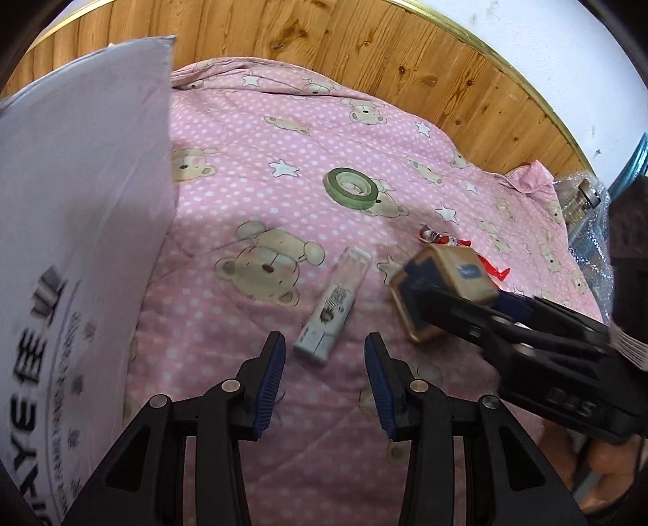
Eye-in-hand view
camera depth of the spot at (414, 149): 300 mm
line length the spot at (352, 297) to the spot at (348, 270): 23 mm
farther item, the spot at (385, 413) vs the spot at (426, 373): The spot at (426, 373)
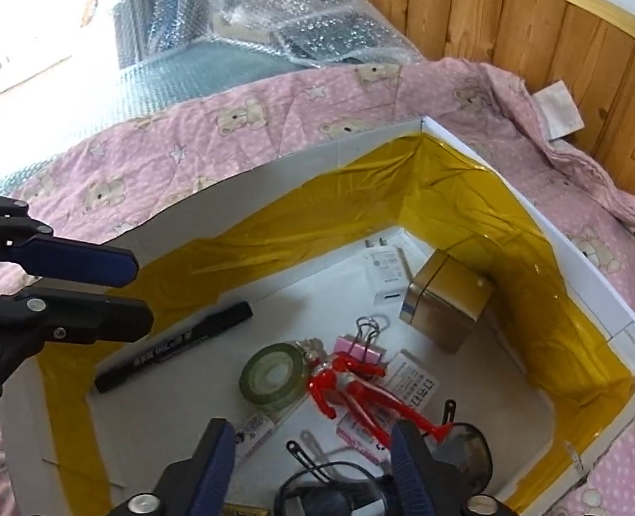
camera depth of the spot at (270, 510): 206 mm
line length the spot at (270, 510) to the spot at (211, 445): 155 mm
farther item, the spot at (501, 21) vs the spot at (211, 445): The spot at (501, 21)
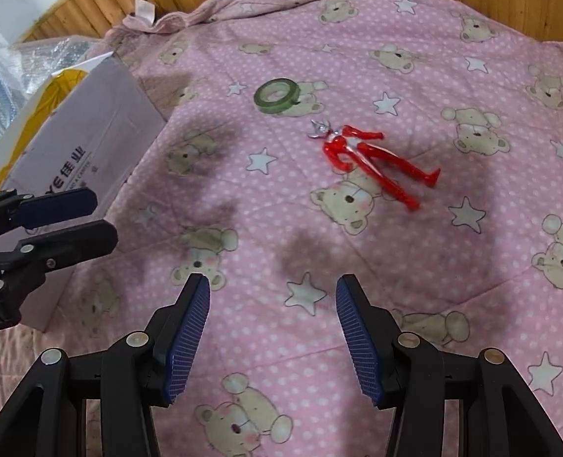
camera depth of the spot at (390, 302): 184 mm
line length the spot at (105, 232) to the spot at (121, 416): 107 mm
farther item, the spot at (170, 98) vs the spot at (105, 232): The spot at (170, 98)
